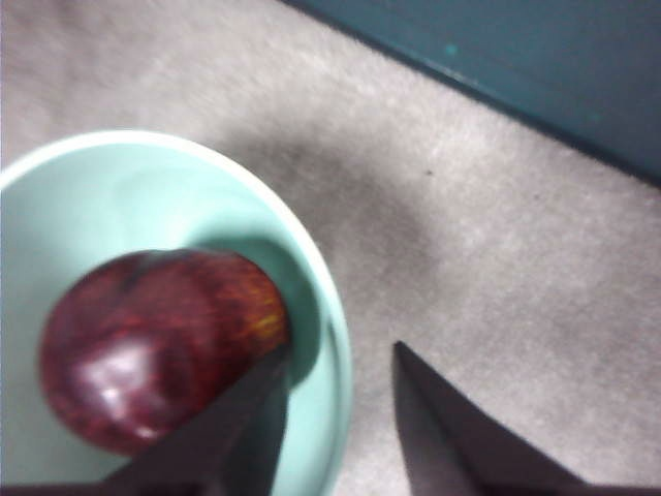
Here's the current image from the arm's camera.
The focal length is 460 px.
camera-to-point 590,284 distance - 14 centimeters
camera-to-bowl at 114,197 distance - 14 centimeters
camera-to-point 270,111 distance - 17 centimeters
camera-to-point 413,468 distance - 10 centimeters
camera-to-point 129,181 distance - 13 centimeters
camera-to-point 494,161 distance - 15 centimeters
